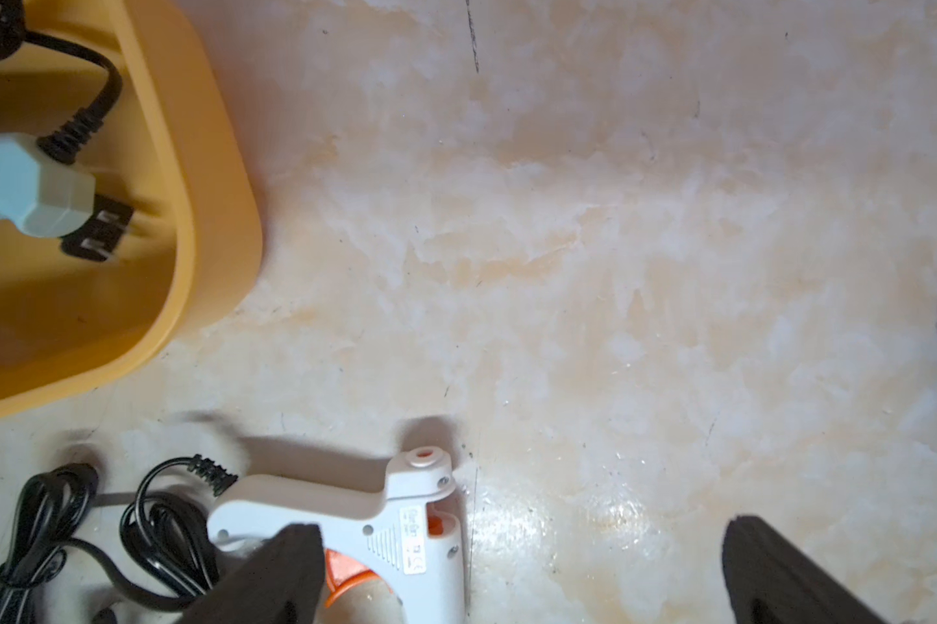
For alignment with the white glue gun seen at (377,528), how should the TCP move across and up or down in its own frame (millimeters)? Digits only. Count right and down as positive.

[-65, 86]

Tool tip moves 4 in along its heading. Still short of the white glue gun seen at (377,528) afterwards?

nope

